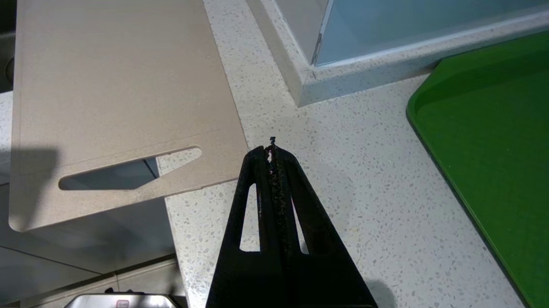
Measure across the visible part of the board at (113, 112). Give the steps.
Real span: about 25.0 cm
Endpoints: (12, 112), (237, 112)
Span in the image = 237 - 12 = 225 px
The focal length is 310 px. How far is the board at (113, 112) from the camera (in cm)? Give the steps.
Distance = focal length * real span / span in the image = 310 * 25.0 / 225 = 34.4 cm
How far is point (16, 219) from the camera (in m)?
0.298
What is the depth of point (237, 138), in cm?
33.2
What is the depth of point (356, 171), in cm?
32.0
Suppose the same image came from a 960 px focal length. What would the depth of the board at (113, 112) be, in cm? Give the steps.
Distance = focal length * real span / span in the image = 960 * 25.0 / 225 = 106.7 cm
